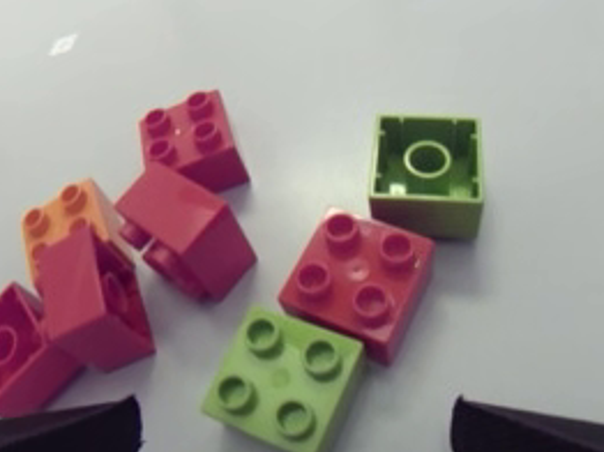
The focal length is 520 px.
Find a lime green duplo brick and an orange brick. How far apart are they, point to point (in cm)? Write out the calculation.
Lime green duplo brick: at (287, 377), depth: about 12.6 cm
Orange brick: at (81, 204), depth: about 16.5 cm
Difference in the image plane: about 8.5 cm
Depth difference = 16.5 - 12.6 = 3.9 cm
Distance = sqrt(difference in the image plane^2 + depth difference^2) = sqrt(8.5^2 + 3.9^2) = 9.4 cm
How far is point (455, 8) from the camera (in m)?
0.203
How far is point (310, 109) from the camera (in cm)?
18.9
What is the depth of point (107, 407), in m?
0.093
